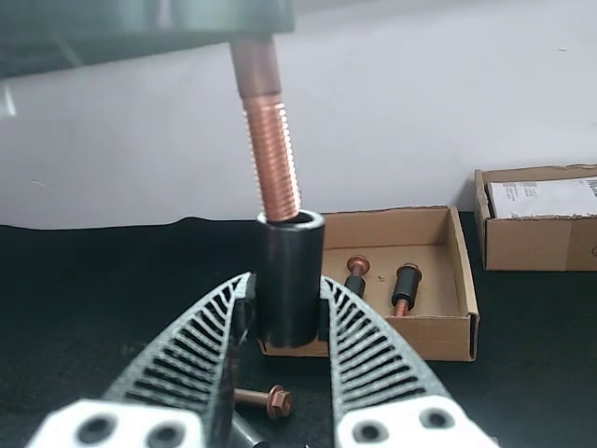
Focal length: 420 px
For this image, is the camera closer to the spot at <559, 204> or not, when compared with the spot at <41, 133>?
Yes
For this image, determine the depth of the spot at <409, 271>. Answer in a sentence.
Its depth is about 35.4 cm.
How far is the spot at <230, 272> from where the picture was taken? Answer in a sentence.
It's 44.0 cm away.
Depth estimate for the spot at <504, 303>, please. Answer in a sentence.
I'd say 33.0 cm.
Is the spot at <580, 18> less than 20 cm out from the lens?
No
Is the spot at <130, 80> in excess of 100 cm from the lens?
No
